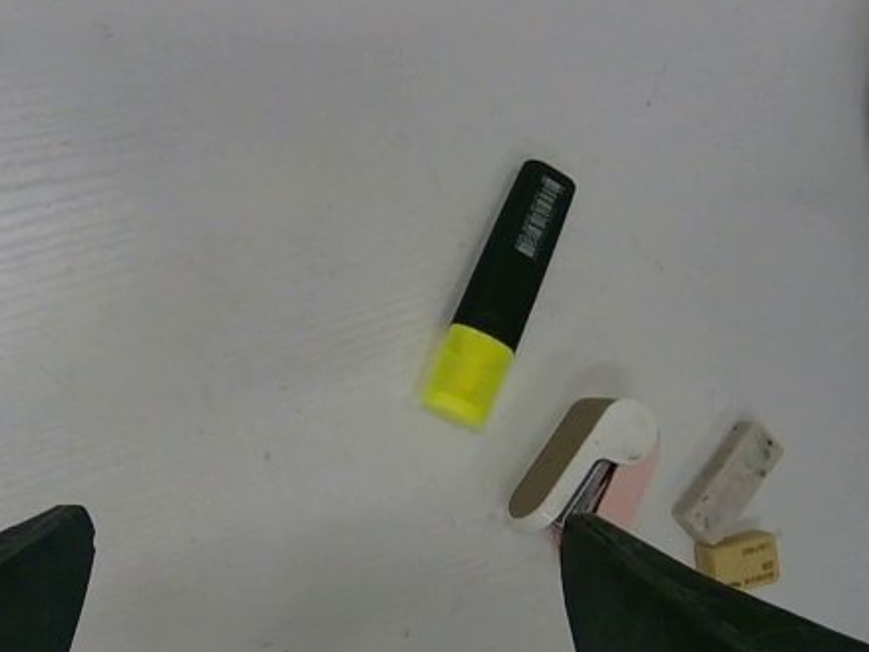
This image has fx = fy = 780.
Operator: If this image were projected onto a see-through screen, is the grey eraser on the left or right for viewers on the projector's side?
A) right
B) left
Robot: A)
Operator: To centre the grey eraser in a zoomed-in view, which direction should the view window pan, left or right?
A) left
B) right
Robot: B)
